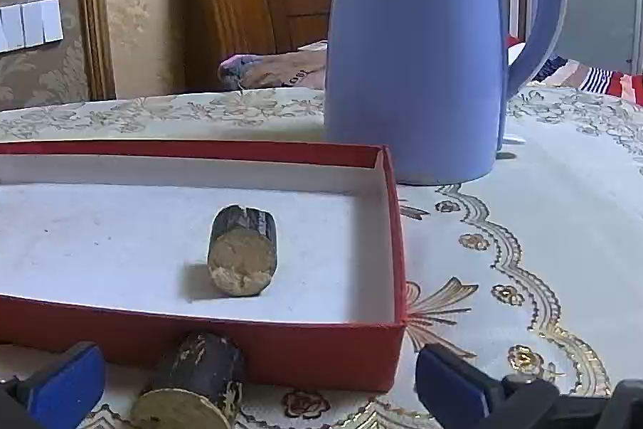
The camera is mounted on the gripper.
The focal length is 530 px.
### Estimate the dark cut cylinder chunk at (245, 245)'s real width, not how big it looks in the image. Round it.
3 cm

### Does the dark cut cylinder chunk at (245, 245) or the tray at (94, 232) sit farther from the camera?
the tray

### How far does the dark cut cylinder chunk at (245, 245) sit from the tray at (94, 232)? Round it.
12 cm

